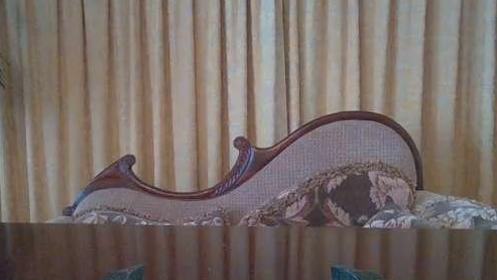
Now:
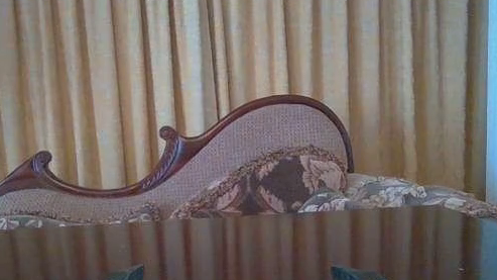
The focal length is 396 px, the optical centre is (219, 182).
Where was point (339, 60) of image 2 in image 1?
[413, 76]
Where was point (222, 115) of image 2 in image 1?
[292, 129]
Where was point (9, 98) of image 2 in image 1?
[99, 105]
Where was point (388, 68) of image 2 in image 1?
[466, 85]
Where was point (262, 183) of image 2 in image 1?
[330, 196]
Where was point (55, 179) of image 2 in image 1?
[138, 180]
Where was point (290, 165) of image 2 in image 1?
[358, 180]
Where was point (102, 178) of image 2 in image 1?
[176, 182]
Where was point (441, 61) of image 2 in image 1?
out of view
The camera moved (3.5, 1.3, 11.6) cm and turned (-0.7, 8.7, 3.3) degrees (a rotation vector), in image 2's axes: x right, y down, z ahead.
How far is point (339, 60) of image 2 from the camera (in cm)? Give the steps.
Same point in image 1: (413, 76)
Lens distortion: small
Corrected for the turn = (413, 76) rotated by (0.7, -8.7, -3.3) degrees = (338, 68)
Disparity in y = 68 - 60 = 8 px, too small to triangulate
Depth ≈ 220.5 cm
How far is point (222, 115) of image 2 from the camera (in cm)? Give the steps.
Same point in image 1: (292, 129)
Lens distortion: small
Corrected for the turn = (292, 129) rotated by (0.7, -8.7, -3.3) degrees = (228, 123)
Disparity in y = 123 - 115 = 8 px, too small to triangulate
Depth ≈ 220.3 cm
